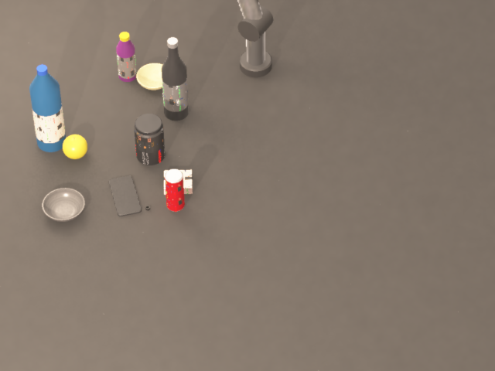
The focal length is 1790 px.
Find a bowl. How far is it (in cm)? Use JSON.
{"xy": [63, 204], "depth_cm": 522.4}
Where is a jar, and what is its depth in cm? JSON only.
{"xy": [149, 139], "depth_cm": 523.6}
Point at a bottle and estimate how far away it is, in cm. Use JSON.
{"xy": [126, 59], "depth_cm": 548.7}
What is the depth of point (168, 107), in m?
5.413
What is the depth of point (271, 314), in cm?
495.4
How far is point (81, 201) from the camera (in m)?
5.207
